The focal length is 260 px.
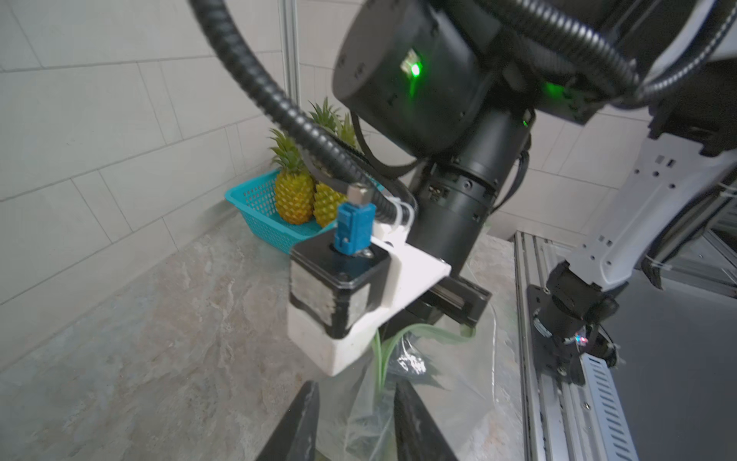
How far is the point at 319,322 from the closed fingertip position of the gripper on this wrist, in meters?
0.026

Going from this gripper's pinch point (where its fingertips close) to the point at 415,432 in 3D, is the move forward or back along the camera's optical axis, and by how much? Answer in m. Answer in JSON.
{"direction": "back", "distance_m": 0.029}

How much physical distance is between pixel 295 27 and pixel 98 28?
1.458ft

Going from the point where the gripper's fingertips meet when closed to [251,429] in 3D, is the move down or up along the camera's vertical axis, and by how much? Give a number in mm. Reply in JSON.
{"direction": "down", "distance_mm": 178}

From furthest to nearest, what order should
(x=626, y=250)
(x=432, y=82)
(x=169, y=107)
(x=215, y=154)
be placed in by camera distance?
(x=215, y=154), (x=169, y=107), (x=626, y=250), (x=432, y=82)

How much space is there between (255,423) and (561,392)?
459 mm

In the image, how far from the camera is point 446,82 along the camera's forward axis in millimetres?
120

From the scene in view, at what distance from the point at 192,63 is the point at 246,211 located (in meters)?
0.288

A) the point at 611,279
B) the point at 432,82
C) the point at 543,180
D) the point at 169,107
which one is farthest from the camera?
the point at 543,180

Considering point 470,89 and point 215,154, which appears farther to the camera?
point 215,154

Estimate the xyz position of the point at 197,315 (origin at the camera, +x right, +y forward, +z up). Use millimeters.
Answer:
(-279, 449, -120)

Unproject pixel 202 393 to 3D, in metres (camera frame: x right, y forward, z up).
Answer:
(-0.216, 0.359, -0.199)

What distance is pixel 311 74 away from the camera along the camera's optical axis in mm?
736

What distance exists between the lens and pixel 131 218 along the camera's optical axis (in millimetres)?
483

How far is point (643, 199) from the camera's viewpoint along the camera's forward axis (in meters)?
0.307

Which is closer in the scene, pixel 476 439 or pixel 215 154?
pixel 476 439

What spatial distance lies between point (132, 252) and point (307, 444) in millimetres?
601

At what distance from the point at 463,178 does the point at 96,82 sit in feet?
1.806

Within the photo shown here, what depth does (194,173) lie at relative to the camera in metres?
0.573

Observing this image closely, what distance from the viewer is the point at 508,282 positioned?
1.889 feet

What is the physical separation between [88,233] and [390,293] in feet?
1.853

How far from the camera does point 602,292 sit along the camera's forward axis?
382 mm

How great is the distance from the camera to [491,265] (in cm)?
61.1

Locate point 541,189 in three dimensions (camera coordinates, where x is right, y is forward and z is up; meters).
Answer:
(0.472, 0.663, 0.125)

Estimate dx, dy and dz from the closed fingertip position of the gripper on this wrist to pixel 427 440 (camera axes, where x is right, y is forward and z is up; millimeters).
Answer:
(17, -31, 4)

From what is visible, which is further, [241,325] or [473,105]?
[241,325]

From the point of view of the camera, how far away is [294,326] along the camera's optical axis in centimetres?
11.0
